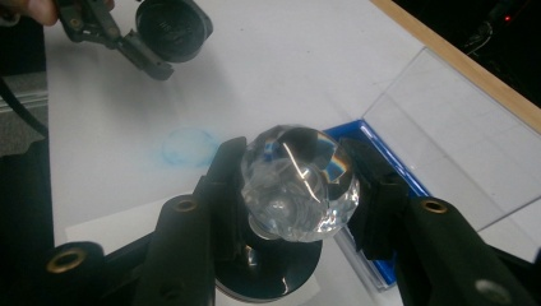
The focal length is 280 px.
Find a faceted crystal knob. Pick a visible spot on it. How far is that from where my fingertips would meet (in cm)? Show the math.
Where the fingertips would meet: at (291, 169), depth ≈ 11.2 cm
Faceted crystal knob: at (301, 182), depth ≈ 7.9 cm
Ahead = object depth − fingertip depth = 7.9 − 11.2 = -3.3 cm
Right of the fingertips ≈ 0.0 cm
Down from the fingertips ≈ 0.2 cm
Total distance = √(ahead² + right² + down²) = √((-3.3)² + 0.0² + 0.2²) = 3.3 cm
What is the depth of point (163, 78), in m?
0.235
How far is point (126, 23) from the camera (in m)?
0.343
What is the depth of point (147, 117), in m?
0.259
